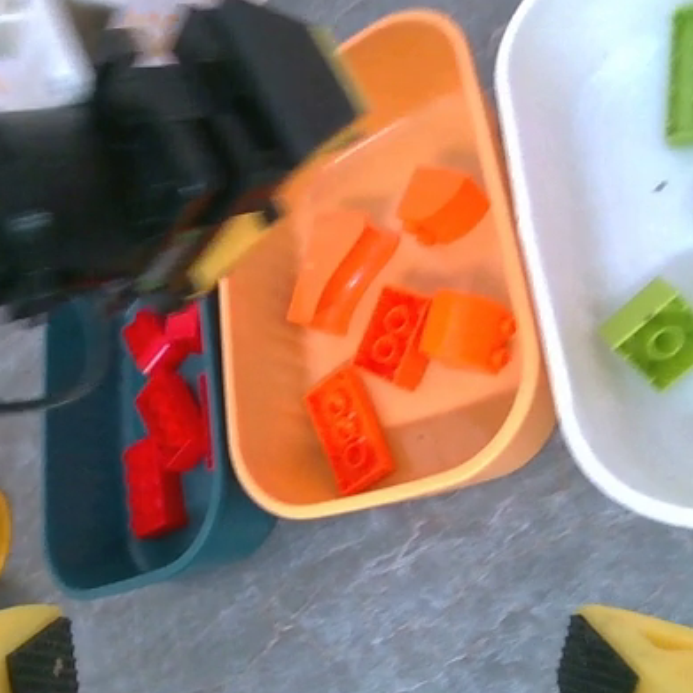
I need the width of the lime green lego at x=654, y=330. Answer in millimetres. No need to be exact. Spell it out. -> thirty-six millimetres
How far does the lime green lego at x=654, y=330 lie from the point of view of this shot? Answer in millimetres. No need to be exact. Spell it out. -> two hundred seventy-four millimetres
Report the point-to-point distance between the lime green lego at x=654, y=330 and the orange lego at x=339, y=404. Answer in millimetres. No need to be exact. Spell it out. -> one hundred sixty-eight millimetres
